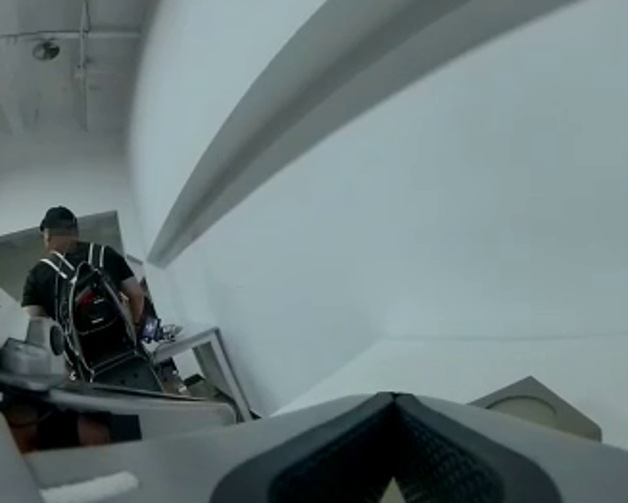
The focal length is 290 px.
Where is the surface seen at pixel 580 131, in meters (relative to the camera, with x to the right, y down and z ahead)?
(0.397, -0.197, 0.304)

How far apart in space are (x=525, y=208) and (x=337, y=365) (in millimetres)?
797

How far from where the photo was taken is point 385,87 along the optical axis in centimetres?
59.5

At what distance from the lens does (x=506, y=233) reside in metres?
0.443

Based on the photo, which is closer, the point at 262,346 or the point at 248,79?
the point at 248,79

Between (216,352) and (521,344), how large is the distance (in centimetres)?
209.7

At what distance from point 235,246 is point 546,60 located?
1.380 m

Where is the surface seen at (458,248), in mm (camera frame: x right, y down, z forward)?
(285, -6, 530)

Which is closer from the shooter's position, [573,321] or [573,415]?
[573,415]

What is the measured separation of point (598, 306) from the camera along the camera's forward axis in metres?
0.324

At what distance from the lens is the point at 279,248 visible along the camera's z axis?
43.30 inches

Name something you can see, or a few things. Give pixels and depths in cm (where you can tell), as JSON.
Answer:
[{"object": "backpack", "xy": [87, 308]}, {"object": "box", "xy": [546, 406], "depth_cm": 21.0}]

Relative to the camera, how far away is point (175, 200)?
155.8 cm

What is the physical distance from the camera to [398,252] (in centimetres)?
65.8

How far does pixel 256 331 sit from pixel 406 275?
103.5 centimetres

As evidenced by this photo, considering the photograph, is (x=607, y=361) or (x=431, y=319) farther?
(x=431, y=319)

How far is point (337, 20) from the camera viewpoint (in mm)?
526

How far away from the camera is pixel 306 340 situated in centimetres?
109.9
